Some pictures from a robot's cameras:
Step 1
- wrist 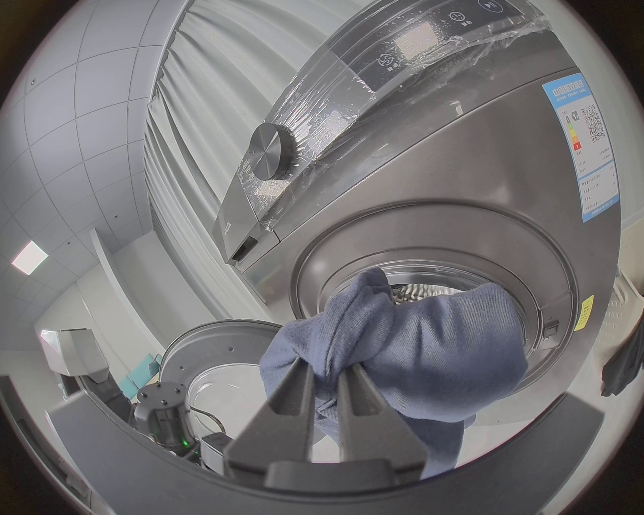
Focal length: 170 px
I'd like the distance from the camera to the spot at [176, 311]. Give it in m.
2.529

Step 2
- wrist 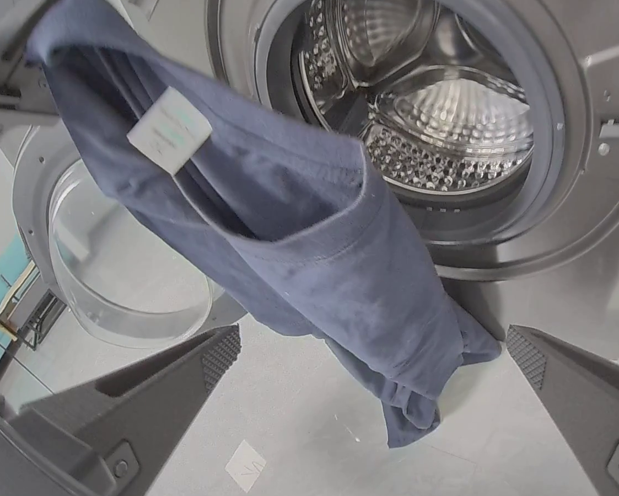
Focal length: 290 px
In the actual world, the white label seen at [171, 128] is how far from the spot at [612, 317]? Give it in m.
0.473

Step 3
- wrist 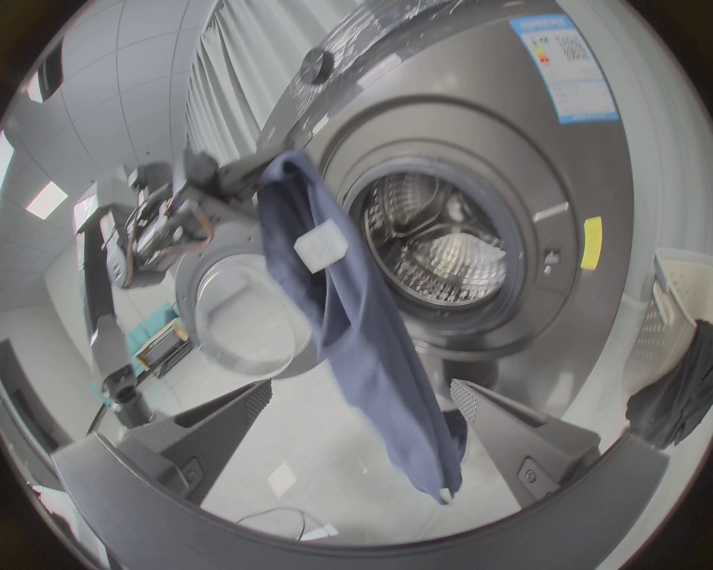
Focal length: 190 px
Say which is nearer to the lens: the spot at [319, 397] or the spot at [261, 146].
spot at [261, 146]

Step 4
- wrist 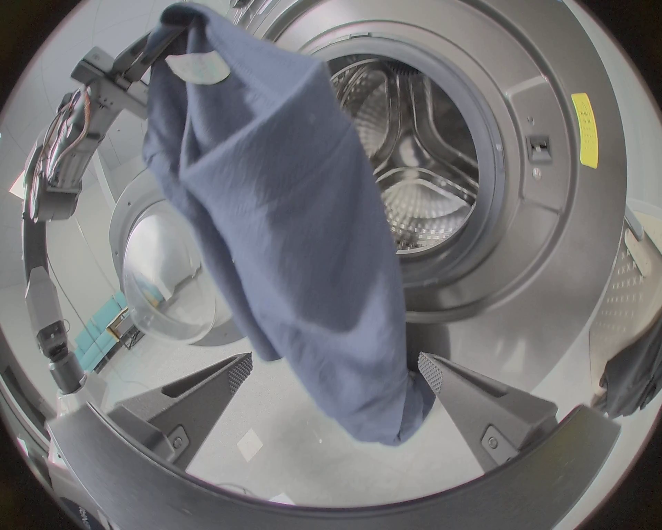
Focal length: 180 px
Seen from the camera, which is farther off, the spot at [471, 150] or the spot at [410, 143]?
spot at [410, 143]

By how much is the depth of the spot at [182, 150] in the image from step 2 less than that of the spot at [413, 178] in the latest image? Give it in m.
0.280

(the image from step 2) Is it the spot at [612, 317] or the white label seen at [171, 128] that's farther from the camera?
spot at [612, 317]

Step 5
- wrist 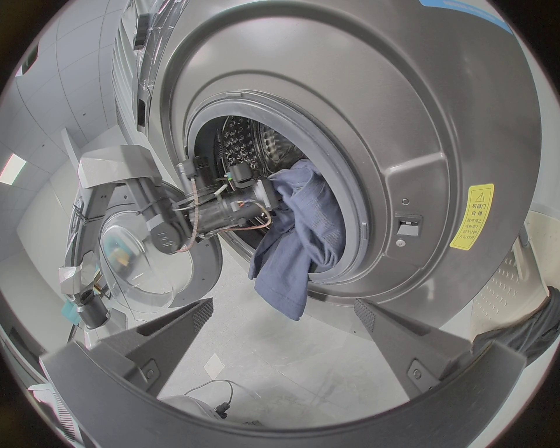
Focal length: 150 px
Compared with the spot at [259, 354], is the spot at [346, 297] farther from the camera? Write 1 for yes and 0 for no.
0

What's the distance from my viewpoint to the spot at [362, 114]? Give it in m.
0.071

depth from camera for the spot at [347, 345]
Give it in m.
0.366

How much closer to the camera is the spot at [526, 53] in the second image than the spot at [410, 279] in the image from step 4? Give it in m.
0.128

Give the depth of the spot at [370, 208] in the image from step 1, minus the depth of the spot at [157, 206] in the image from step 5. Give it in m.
-0.036

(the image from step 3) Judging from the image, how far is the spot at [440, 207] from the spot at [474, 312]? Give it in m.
0.321

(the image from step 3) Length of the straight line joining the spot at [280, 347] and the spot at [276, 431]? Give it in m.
0.455

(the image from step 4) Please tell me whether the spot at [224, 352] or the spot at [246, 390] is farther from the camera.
spot at [246, 390]

